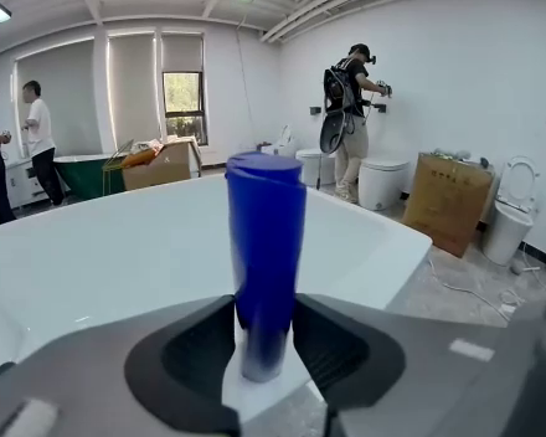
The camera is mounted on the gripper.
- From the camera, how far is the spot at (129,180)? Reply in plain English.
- Measured from the camera, the spot at (129,180) is 162.3 centimetres away.
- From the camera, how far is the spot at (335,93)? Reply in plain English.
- Measured from the camera, the spot at (335,93) is 161.1 centimetres away.
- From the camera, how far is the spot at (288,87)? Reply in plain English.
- Measured from the camera, the spot at (288,87) is 311.2 centimetres away.
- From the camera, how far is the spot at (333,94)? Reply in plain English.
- Measured from the camera, the spot at (333,94) is 165.1 centimetres away.
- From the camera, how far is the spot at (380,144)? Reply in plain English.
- Measured from the camera, the spot at (380,144) is 211.5 centimetres away.
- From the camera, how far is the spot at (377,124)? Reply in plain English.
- Measured from the camera, the spot at (377,124) is 205.5 centimetres away.
